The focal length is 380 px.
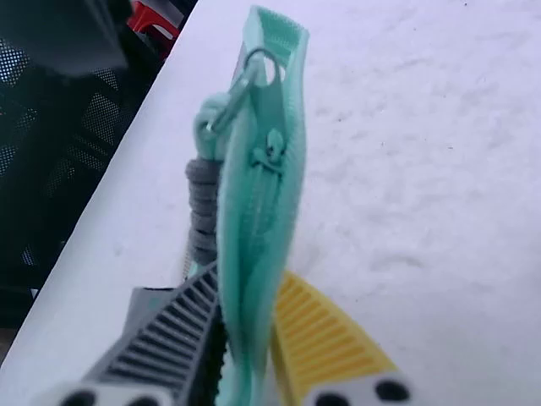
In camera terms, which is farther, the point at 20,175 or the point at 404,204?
the point at 20,175

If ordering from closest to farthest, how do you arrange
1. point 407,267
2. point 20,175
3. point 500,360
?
point 500,360
point 407,267
point 20,175

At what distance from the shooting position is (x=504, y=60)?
214 millimetres

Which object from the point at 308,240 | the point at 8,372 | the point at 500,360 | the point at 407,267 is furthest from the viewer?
the point at 8,372

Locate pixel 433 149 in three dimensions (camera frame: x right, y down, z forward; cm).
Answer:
(9.2, -3.0, 21.6)

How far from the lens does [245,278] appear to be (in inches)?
4.19

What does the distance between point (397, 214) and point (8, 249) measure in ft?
1.81

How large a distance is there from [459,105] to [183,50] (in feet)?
1.12

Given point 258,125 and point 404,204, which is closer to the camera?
point 258,125

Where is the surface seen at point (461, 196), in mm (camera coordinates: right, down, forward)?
(97, -3, 196)

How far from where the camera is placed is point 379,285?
202 mm

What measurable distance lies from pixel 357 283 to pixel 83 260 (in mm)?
299

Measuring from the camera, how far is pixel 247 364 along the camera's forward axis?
0.11 metres

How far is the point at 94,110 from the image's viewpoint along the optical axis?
567 millimetres

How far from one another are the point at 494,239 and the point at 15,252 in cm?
60.1

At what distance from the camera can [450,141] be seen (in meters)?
0.21

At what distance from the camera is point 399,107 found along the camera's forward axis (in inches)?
9.51

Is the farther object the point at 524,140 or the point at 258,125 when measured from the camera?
the point at 524,140

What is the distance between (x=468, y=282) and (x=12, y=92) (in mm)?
522

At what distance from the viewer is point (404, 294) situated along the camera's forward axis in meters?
0.19

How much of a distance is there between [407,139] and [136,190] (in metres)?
0.27

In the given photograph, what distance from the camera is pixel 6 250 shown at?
1.764ft

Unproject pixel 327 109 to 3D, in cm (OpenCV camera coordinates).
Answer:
(4.1, -6.8, 27.8)
